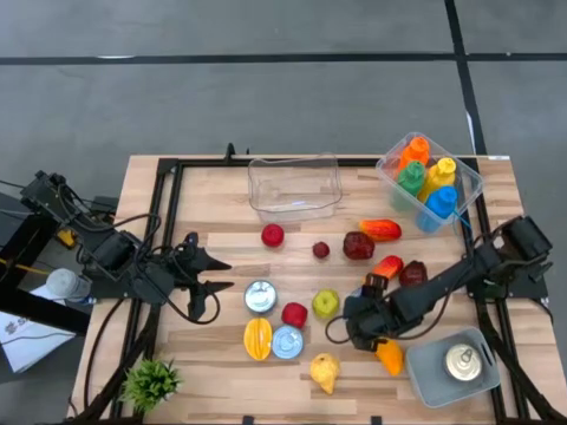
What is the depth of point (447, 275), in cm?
69.2
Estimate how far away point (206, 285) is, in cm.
75.3
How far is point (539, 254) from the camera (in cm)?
65.2
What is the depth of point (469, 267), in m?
0.667
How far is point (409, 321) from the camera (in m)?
0.726
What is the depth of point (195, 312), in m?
0.710
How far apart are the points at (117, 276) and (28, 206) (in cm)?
26.7
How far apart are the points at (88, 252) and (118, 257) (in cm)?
5.2
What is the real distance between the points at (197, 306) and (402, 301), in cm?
39.4
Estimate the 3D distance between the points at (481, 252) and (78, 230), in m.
0.725
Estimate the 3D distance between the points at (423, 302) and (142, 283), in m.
0.507
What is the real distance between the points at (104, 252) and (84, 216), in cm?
9.1
